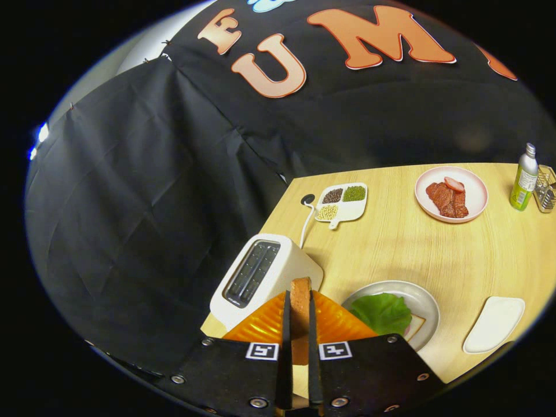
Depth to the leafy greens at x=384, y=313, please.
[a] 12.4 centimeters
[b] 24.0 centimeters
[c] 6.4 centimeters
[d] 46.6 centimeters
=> b
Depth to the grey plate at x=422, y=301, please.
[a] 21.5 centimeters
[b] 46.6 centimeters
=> a
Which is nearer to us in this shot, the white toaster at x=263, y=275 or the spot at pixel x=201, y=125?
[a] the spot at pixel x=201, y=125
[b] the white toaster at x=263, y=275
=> b
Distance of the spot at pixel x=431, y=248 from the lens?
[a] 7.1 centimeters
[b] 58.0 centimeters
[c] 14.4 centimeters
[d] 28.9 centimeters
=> d
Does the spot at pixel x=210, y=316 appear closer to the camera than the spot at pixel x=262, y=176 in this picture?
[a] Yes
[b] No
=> a
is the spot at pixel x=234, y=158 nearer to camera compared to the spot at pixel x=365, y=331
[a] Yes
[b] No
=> b
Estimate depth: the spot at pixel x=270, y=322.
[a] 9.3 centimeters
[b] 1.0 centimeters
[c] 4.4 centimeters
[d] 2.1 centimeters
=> a
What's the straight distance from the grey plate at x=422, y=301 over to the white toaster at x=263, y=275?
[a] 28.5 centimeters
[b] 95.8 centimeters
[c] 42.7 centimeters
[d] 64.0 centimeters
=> a
